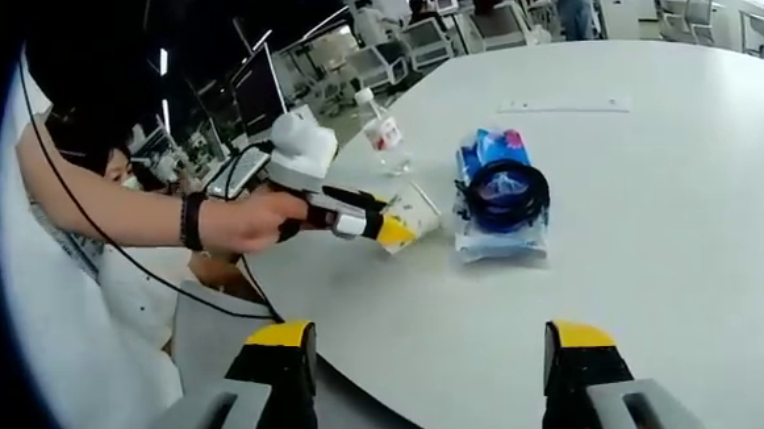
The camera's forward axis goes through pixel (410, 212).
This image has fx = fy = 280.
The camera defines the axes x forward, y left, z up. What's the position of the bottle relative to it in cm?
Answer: 46.9, 7.7, 13.8
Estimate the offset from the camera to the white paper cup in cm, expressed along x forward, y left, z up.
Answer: 33.2, 1.0, -0.8
